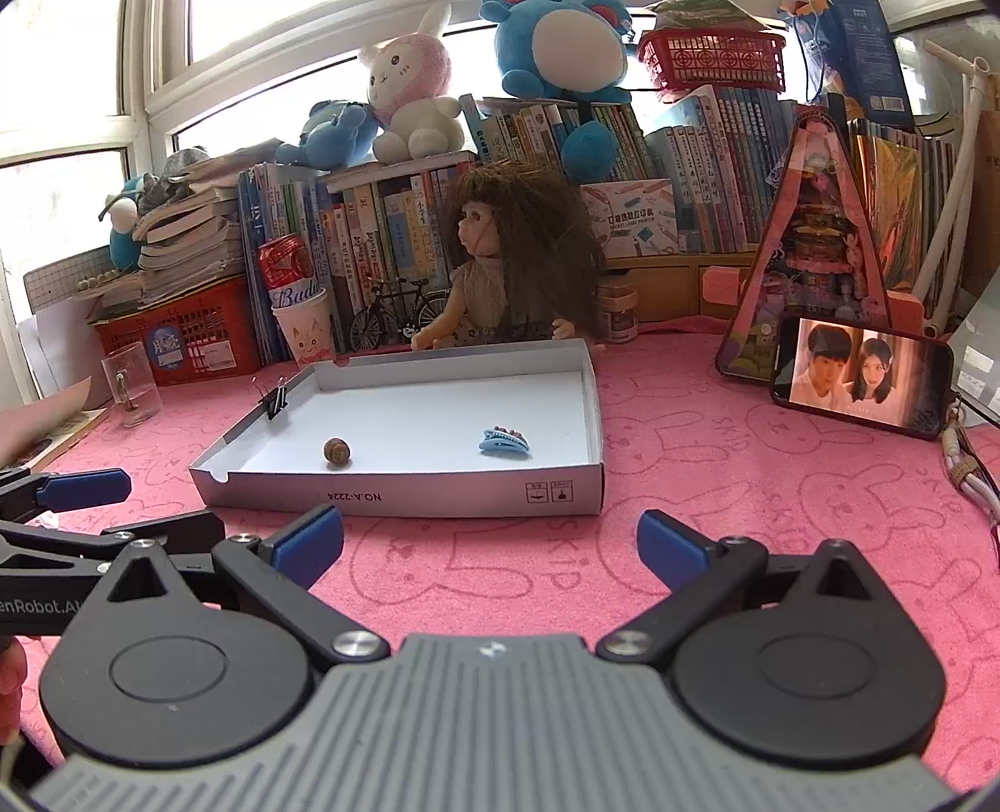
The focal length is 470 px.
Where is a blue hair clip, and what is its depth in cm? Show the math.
Pixel: (498, 438)
Opposite edges: (483, 438), (525, 440)
Size in pixels = sqrt((525 - 483)^2 + (440 - 438)^2) = 42 px
Actual size: about 3.1 cm
Distance from the camera = focal length * actual size / size in pixels = 470 * 3.1 / 42 = 34.7 cm
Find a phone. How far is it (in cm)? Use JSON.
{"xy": [883, 379], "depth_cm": 27.8}
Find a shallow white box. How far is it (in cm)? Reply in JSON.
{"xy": [411, 415], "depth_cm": 41.8}
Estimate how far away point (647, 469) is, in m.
0.299
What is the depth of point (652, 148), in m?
0.537
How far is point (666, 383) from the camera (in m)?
0.414
